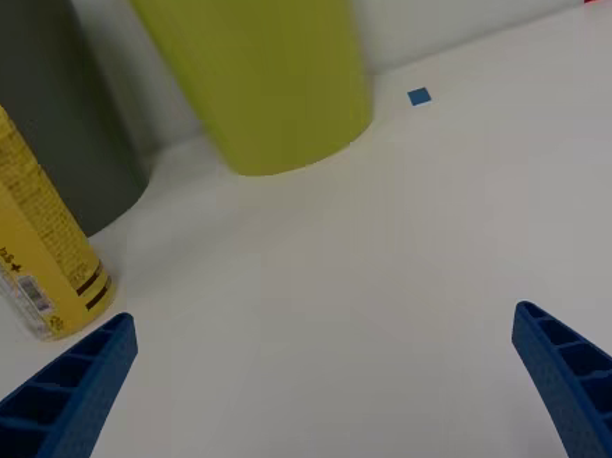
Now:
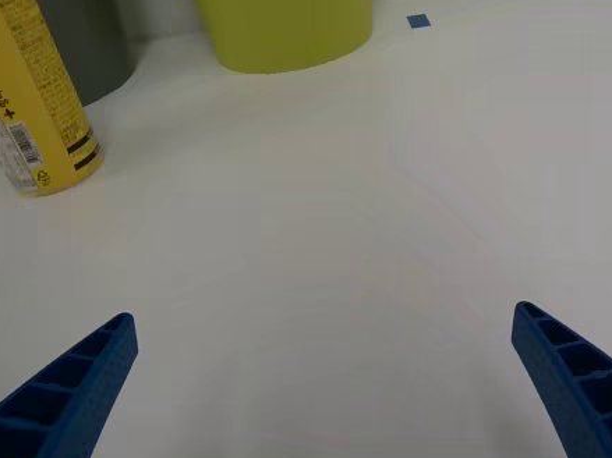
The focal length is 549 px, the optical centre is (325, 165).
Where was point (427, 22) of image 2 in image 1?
[427, 97]
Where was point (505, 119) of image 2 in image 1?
[512, 204]
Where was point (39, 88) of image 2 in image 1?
[42, 238]
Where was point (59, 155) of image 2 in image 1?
[69, 298]
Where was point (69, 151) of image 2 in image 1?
[78, 292]
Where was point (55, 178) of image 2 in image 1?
[68, 321]
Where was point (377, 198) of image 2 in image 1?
[383, 315]
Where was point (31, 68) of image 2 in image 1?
[32, 221]
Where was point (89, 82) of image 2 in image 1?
[100, 207]
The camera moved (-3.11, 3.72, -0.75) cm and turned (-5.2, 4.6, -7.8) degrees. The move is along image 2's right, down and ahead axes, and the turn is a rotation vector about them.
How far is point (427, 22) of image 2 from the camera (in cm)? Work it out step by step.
Match in image 1: (427, 97)
Lens distortion: small
With the camera's turn undone = (427, 97) rotated by (5.2, -4.6, 7.8) degrees = (395, 59)
Shift in y = 59 - 22 = 37 px
Pixels from centre = 59 - 165 = -106 px
Depth = (focal length * move down - pixels from centre * move ahead) / shift = (549 * 3.72 - (-106) * (-0.75)) / 37 = (2042.28 - 79.5) / 37 = 1962.78 / 37 = 53.0 cm
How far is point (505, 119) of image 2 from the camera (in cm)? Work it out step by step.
Match in image 1: (512, 204)
Lens distortion: small
With the camera's turn undone = (512, 204) rotated by (5.2, -4.6, 7.8) degrees = (460, 175)
Shift in y = 175 - 119 = 56 px
Pixels from centre = 175 - 165 = 10 px
Depth = (focal length * move down - pixels from centre * move ahead) / shift = (549 * 3.72 - 10 * (-0.75)) / 56 = (2042.28 - (-7.5)) / 56 = 2049.78 / 56 = 36.6 cm
